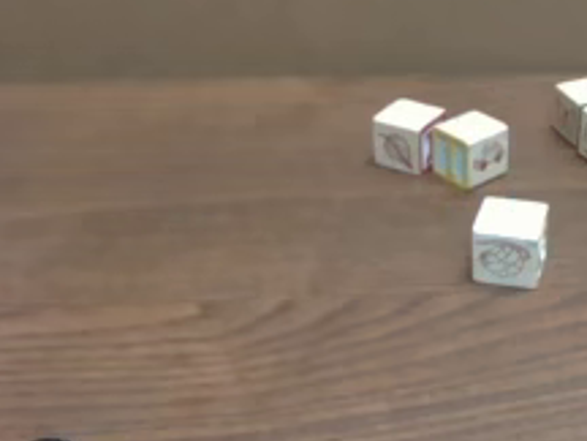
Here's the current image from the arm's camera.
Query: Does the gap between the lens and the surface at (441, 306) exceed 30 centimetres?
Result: Yes
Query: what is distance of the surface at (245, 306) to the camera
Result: Its depth is about 40.9 centimetres.
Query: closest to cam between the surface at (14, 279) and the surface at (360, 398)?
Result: That's the surface at (360, 398).
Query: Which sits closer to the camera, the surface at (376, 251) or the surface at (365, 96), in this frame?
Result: The surface at (376, 251), I think.
